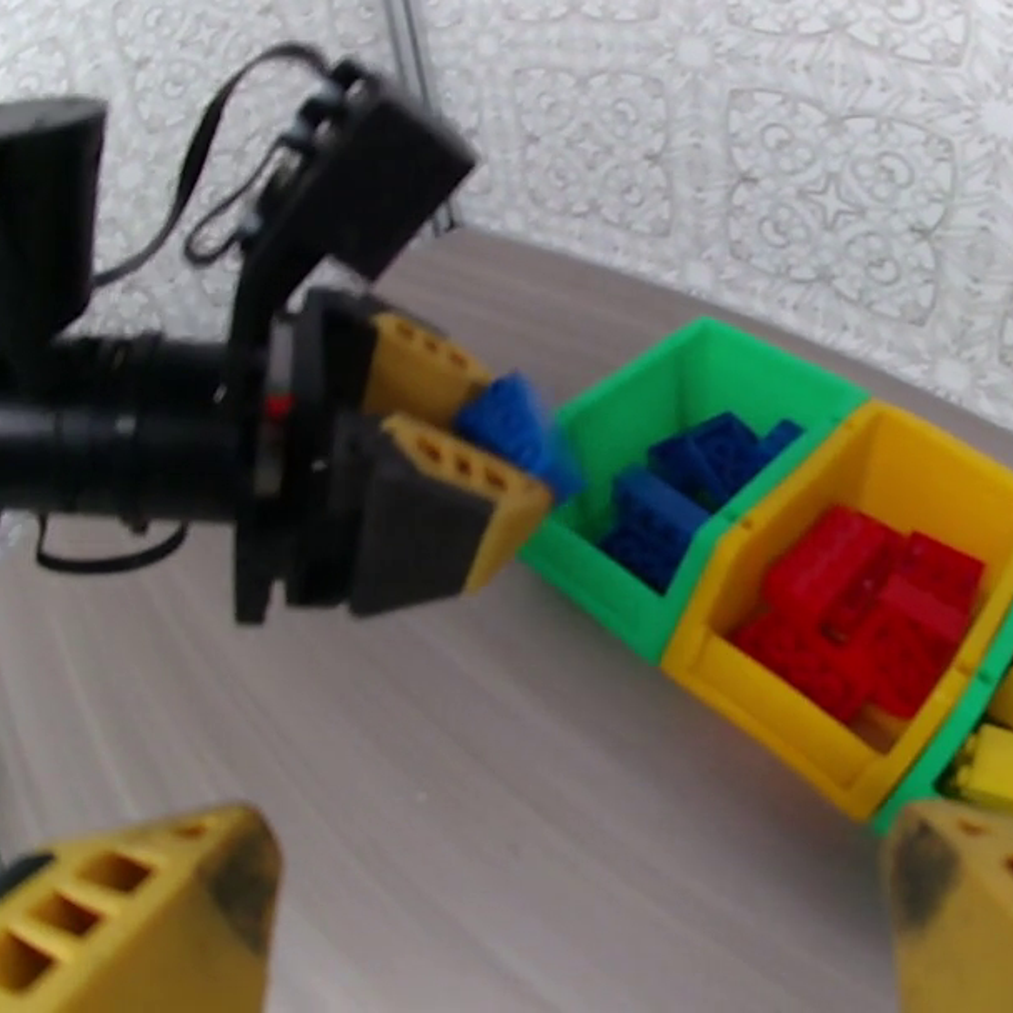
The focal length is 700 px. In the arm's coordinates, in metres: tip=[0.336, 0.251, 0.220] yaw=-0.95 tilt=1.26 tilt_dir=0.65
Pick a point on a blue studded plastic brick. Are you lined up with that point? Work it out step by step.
Blue studded plastic brick: at (504, 420)
Where the gripper would land if lowered straight down: (653, 982)
Gap right in the image: about -0.034 m
Gap up in the image: about 0.155 m
Image right, in the arm's axes = (cos(yaw), sin(yaw)) = (cos(-0.95), sin(-0.95)) = (0.582, -0.813)
Image up, in the arm's axes = (-sin(yaw), cos(yaw)) = (0.813, 0.582)
Move = gap right * image right + gap up * image up = -0.034 * (0.582, -0.813) + 0.155 * (0.813, 0.582) = (0.106, 0.118) m
Target = tip + move = (0.336, 0.251) + (0.106, 0.118) = (0.442, 0.369) m
Length of the move = sqrt(0.106^2 + 0.118^2) = 0.159 m
Lined up (within 0.02 m)? 0.159 >= 0.02, so no
